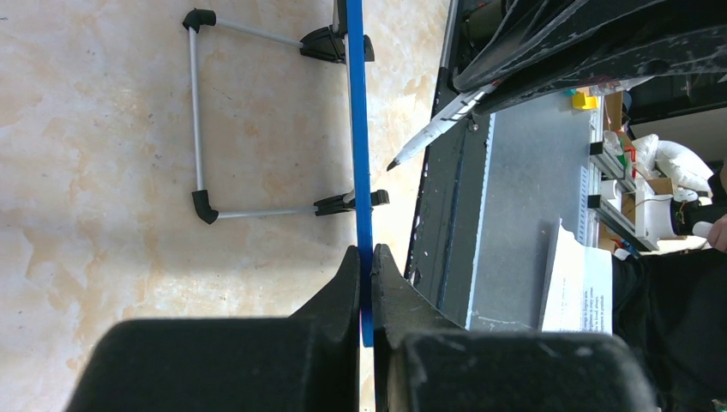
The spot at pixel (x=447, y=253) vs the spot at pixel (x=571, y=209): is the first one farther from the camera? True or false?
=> false
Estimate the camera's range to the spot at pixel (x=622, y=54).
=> about 14.4 cm
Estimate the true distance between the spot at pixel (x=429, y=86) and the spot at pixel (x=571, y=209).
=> about 44.9 cm
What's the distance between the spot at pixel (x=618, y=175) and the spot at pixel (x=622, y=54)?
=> about 90.5 cm
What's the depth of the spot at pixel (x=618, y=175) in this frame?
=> about 89.4 cm
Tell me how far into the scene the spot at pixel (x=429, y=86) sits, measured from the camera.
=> about 46.4 cm
